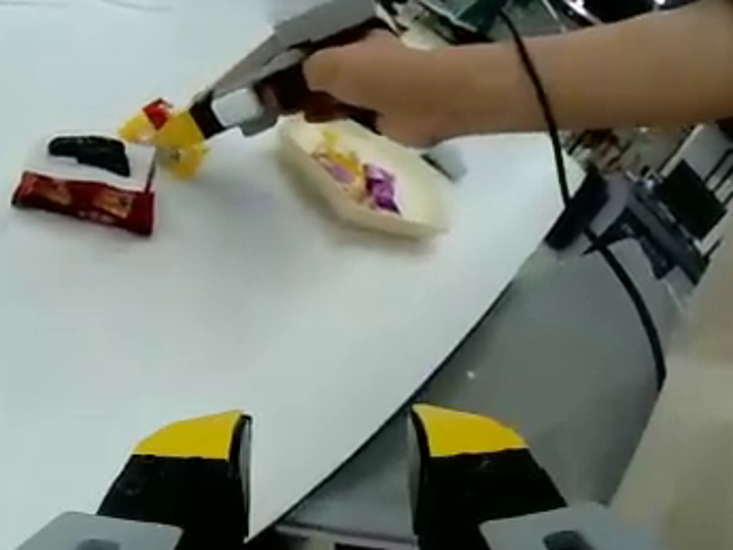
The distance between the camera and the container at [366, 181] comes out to forty-seven centimetres.
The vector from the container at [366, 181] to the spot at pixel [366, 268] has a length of twelve centimetres.
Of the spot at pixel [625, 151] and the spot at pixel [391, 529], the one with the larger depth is the spot at pixel [625, 151].
